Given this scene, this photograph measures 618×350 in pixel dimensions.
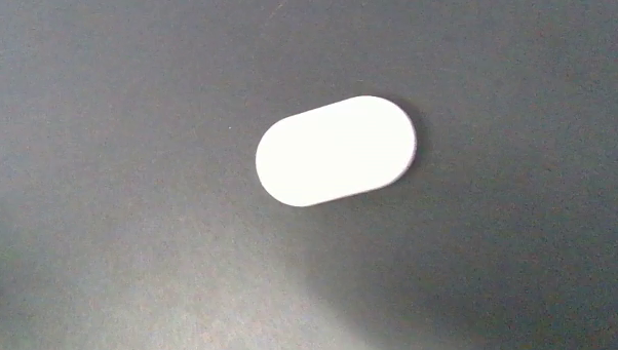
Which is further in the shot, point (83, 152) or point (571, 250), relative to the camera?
point (83, 152)

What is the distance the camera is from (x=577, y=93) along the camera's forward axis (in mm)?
189

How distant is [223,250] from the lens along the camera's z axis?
8.12 inches

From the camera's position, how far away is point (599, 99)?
18.7 cm

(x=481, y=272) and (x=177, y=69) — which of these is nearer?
(x=481, y=272)

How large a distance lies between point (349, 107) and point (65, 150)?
0.526 ft

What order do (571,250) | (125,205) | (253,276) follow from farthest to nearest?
(125,205)
(253,276)
(571,250)

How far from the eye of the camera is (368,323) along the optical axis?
0.186 metres

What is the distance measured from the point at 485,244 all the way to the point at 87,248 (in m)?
0.190

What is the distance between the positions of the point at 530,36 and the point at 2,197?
0.286 m

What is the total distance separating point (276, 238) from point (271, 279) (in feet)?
0.061

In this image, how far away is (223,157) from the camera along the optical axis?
0.713ft

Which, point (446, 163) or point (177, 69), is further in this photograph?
point (177, 69)

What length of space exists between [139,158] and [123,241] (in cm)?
4.4

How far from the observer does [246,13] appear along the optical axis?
0.765 ft

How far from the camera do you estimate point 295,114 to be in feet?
0.703

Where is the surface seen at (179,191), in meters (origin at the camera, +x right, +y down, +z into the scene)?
(-0.065, 0.008, 0.219)

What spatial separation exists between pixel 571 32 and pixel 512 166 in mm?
63

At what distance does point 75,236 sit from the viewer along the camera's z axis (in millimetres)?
226

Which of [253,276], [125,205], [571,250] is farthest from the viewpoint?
[125,205]

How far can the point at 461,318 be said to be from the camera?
7.05 inches

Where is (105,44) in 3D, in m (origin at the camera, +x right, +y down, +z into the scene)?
(-0.119, -0.076, 0.251)

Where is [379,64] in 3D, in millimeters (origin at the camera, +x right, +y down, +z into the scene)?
(32, -51, 211)
